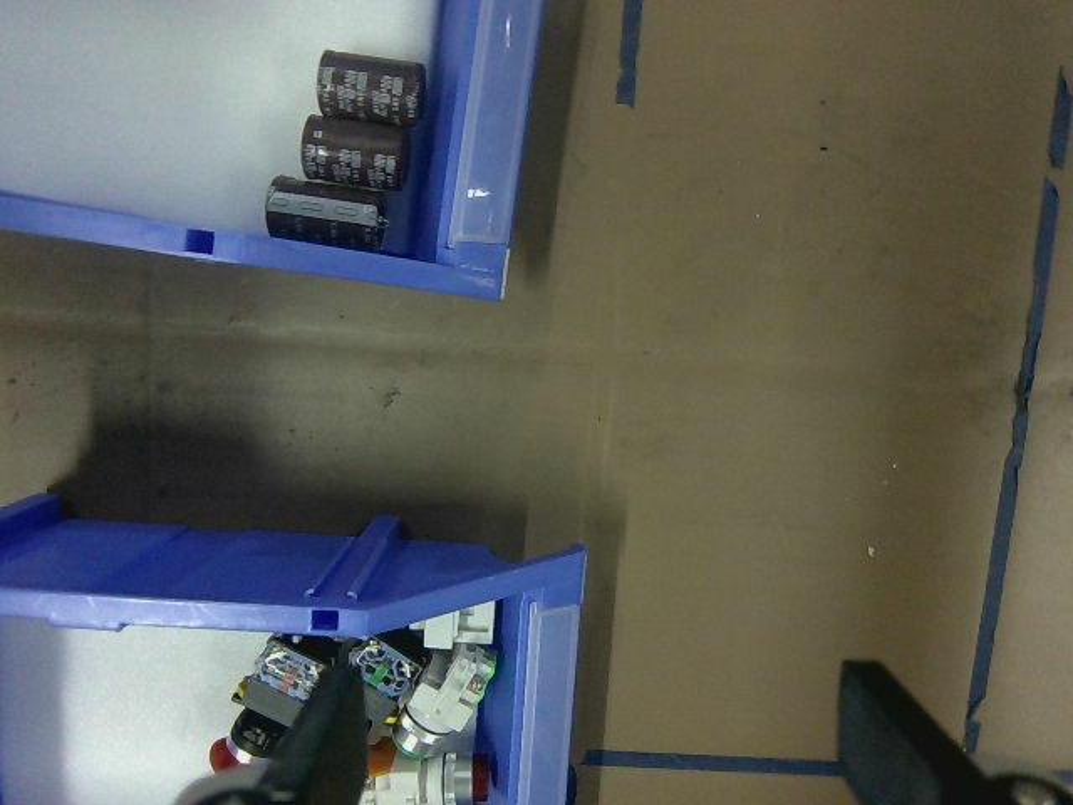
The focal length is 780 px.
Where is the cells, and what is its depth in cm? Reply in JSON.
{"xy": [346, 151], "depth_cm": 36.8}
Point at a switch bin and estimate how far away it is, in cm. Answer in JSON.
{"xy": [336, 587], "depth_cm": 33.3}
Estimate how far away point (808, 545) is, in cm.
44.1
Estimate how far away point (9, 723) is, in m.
0.425
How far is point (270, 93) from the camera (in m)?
0.390
